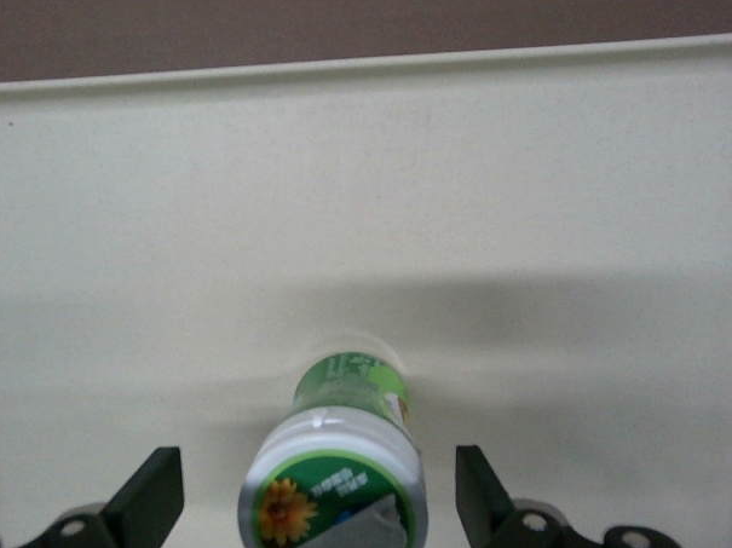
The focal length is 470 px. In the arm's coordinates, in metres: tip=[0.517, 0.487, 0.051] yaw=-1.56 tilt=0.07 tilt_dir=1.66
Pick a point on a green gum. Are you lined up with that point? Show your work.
Green gum: pixel (334, 502)
Going straight down, the gripper lands at: (321, 449)
Error right in the image ≈ 0.007 m
Error up in the image ≈ -0.002 m
Image right, in the arm's axes = (cos(yaw), sin(yaw)) = (cos(-1.56), sin(-1.56)) = (0.011, -1.000)
Image up, in the arm's axes = (-sin(yaw), cos(yaw)) = (1.000, 0.011)
Move = error right × image right + error up × image up = 0.007 × (0.011, -1.000) + (-0.002) × (1.000, 0.011) = (-0.002, -0.007) m
Goal = tip + move = (0.517, 0.487) + (-0.002, -0.007) = (0.515, 0.480) m
Length of the move = √((-0.002)² + (-0.007)²) = 0.007 m
Lined up (within 0.02 m)? 0.007 < 0.02, so yes
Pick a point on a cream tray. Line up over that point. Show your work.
Cream tray: pixel (320, 180)
Going straight down, the gripper lands at: (321, 449)
Error right in the image ≈ -0.006 m
Error up in the image ≈ 0.093 m
Image right, in the arm's axes = (cos(yaw), sin(yaw)) = (cos(-1.56), sin(-1.56)) = (0.011, -1.000)
Image up, in the arm's axes = (-sin(yaw), cos(yaw)) = (1.000, 0.011)
Move = error right × image right + error up × image up = -0.006 × (0.011, -1.000) + 0.093 × (1.000, 0.011) = (0.093, 0.007) m
Goal = tip + move = (0.517, 0.487) + (0.093, 0.007) = (0.610, 0.494) m
Length of the move = √(0.093² + 0.007²) = 0.093 m
Lined up before moving (within 0.02 m)? 0.093 ≥ 0.02, so no
